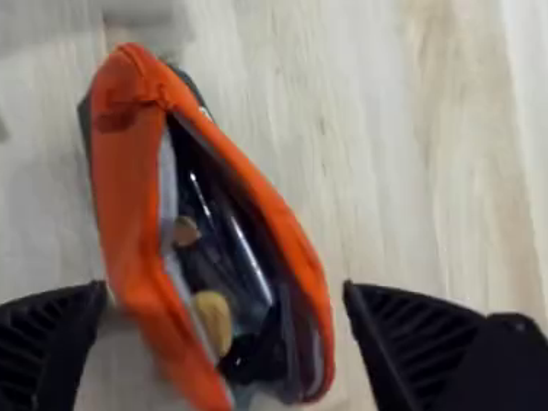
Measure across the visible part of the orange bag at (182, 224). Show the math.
Physical span: about 21.8 cm
Edge pixels: (91, 87), (301, 401)
Apparent span = sqrt((301 - 91)^2 + (401 - 87)^2) = 378 px
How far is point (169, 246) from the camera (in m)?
0.28
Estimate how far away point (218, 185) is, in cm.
29.1
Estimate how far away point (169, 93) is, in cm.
26.1
